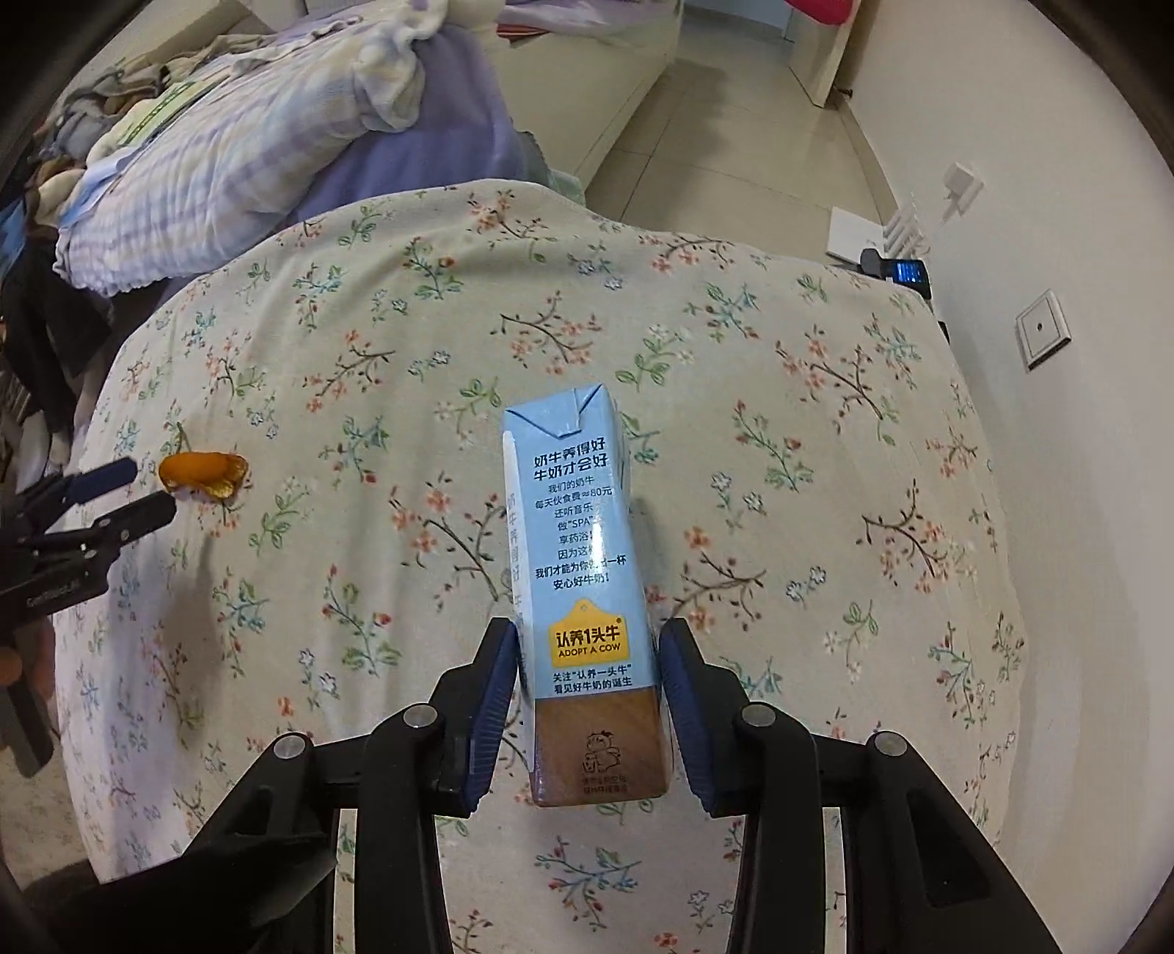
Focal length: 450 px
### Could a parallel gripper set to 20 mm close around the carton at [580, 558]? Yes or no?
No.

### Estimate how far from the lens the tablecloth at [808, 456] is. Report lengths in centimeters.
20.2 cm.

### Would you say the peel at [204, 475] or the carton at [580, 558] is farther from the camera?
The peel.

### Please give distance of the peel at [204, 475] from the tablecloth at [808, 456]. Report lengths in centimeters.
31.7 cm.

